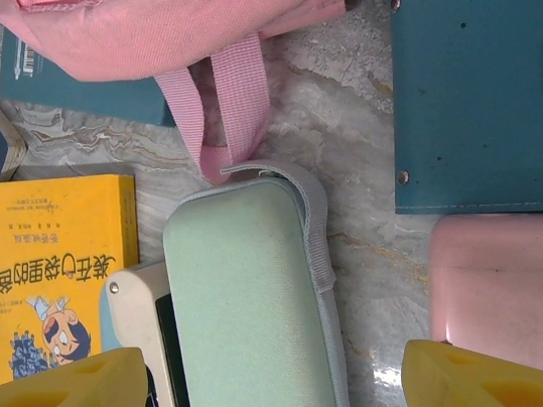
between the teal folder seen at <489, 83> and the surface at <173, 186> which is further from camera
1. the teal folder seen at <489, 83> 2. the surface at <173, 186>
2.
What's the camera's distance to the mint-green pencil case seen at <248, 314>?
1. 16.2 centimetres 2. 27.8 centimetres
1.
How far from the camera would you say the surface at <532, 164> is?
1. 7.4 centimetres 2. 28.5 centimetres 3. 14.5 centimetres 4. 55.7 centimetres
3.
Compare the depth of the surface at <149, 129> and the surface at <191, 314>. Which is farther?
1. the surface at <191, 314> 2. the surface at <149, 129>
2.
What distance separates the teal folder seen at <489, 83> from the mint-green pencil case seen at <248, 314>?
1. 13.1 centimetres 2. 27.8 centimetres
1.
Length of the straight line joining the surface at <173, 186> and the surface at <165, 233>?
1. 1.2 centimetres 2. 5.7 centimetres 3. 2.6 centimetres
2.
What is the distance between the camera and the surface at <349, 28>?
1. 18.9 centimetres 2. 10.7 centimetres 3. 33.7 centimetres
1.
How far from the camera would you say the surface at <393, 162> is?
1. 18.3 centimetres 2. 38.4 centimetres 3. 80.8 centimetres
1.
